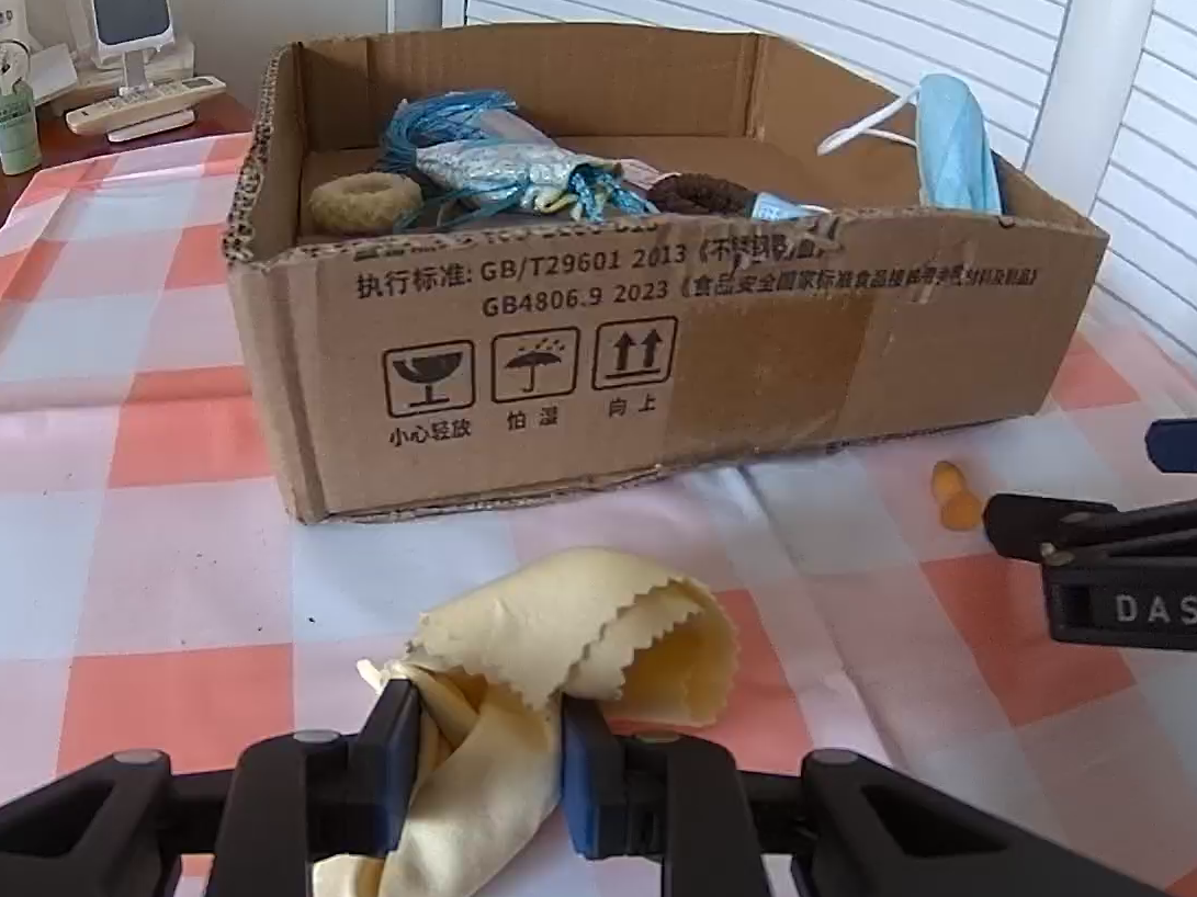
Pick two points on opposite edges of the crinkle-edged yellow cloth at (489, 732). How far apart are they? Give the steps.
True size ≈ 3.9 cm
Edge pixels: (416, 633), (549, 813)
Apparent size = sqrt((549 - 416)^2 + (813 - 633)^2) = 224 px
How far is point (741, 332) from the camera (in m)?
0.190
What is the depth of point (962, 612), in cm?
19.3
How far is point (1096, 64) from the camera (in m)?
0.321
